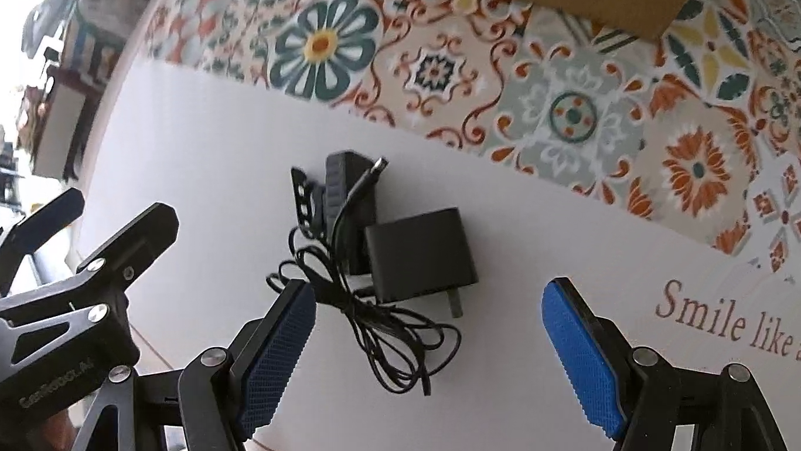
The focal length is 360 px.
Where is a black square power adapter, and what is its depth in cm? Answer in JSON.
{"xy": [421, 255], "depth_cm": 17.7}
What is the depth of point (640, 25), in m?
0.185
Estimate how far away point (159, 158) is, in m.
0.267
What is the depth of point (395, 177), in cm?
21.7
